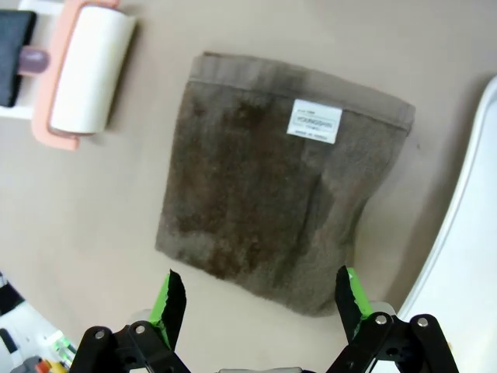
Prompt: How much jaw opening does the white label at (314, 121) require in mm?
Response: The width of the white label at (314, 121) is 32mm.

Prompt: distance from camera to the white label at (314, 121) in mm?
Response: The white label at (314, 121) sits 174mm from the camera.

